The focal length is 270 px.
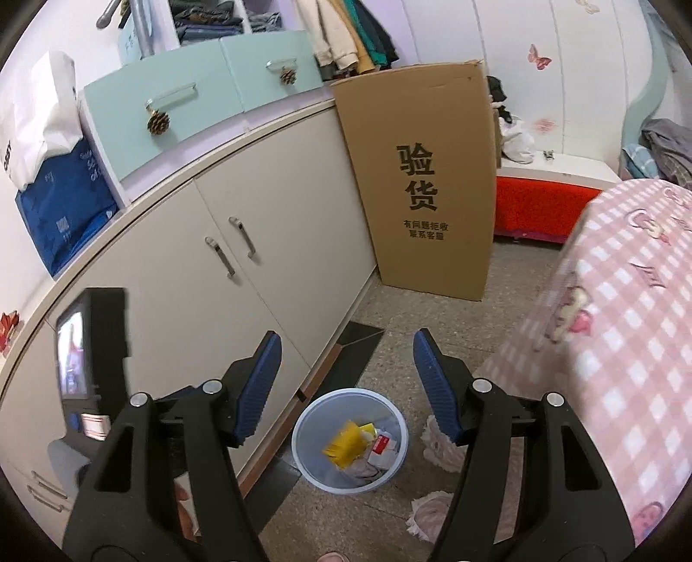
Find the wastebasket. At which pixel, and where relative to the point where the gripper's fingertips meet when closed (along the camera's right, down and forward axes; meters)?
(303, 450), offset (-0.099, 0.370, 0.353)

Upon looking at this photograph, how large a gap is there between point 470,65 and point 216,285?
2.477 feet

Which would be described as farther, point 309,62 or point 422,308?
point 422,308

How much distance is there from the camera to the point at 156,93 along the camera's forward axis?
357 mm

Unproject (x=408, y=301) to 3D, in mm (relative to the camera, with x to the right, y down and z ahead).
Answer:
(241, 139, 1031)

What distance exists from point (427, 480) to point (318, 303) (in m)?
0.62

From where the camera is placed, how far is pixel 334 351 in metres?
0.93

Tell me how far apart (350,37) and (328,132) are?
1.322ft

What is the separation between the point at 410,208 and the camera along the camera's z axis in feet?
2.71

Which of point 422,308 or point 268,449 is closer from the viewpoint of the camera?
point 268,449

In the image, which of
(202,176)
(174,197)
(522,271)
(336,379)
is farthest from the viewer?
(522,271)

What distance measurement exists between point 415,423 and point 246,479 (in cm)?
55.0

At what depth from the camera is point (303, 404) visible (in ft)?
2.59

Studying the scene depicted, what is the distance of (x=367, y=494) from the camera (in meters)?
0.52

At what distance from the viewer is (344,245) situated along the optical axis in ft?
2.90

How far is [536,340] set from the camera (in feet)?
0.43

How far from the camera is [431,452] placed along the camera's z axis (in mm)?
440

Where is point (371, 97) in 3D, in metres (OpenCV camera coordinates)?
(0.064, -0.462, 0.623)
